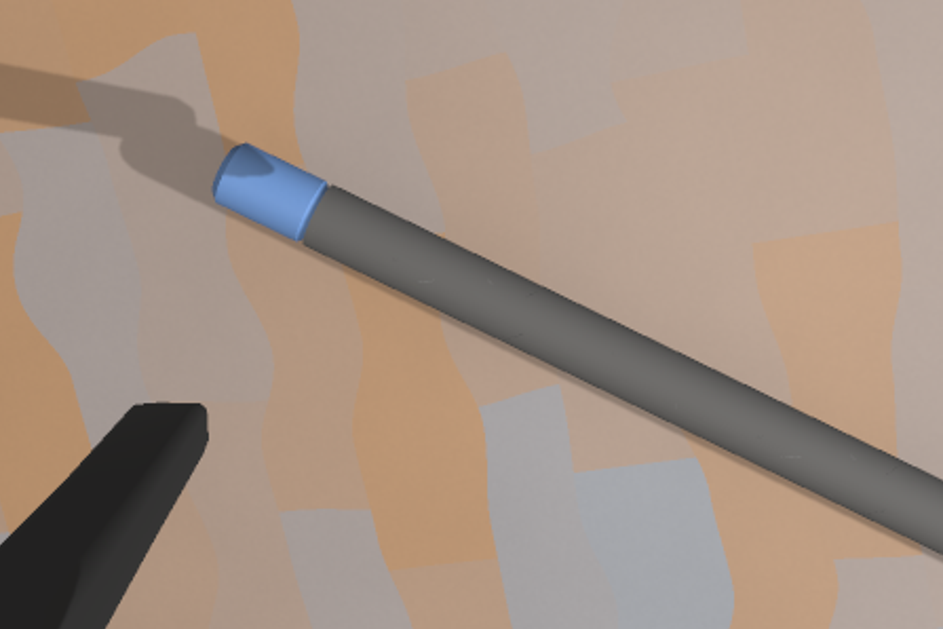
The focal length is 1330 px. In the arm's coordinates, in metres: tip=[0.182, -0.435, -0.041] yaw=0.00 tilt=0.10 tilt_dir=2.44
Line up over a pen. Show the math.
Pen: pixel (665, 383)
Spot straight below the gripper: (638, 271)
Gap right in the picture ≈ 0.003 m
Gap up in the picture ≈ -0.012 m
Picture right, in the arm's axes = (cos(yaw), sin(yaw)) = (cos(0.00), sin(0.00)) = (1.000, 0.000)
Picture up, in the arm's axes = (-sin(yaw), cos(yaw)) = (0.000, 1.000)
Move = gap right * picture right + gap up * picture up = 0.003 * (1.000, 0.000) + (-0.012) * (0.000, 1.000) = (0.003, -0.012) m
New position = tip + move = (0.182, -0.435) + (0.003, -0.012) = (0.185, -0.447) m
Length of the move = sqrt(0.003^2 + (-0.012)^2) = 0.012 m
Lined up to begin with (within 0.02 m)? 0.012 < 0.02, so yes
